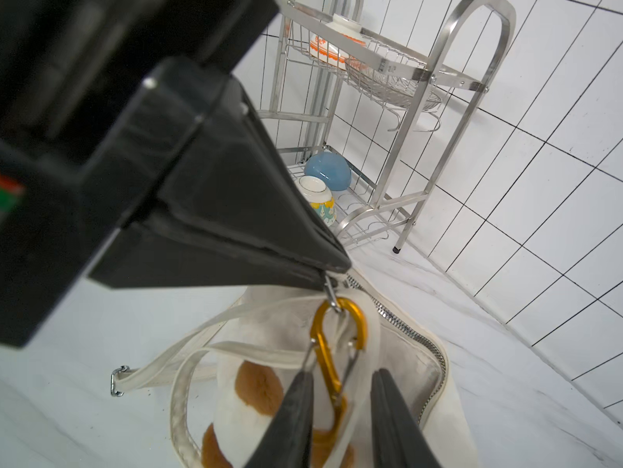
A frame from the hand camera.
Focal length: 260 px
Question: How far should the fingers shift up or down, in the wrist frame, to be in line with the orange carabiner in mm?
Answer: down by 13 millimetres

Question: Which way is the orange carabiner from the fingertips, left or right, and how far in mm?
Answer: left by 9 millimetres

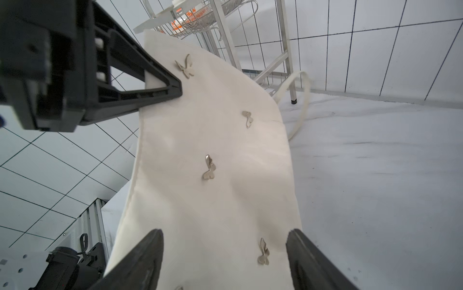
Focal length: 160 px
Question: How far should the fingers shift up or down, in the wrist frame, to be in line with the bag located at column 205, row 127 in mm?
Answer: up by 23 millimetres

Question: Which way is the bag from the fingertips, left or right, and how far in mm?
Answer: left by 24 millimetres

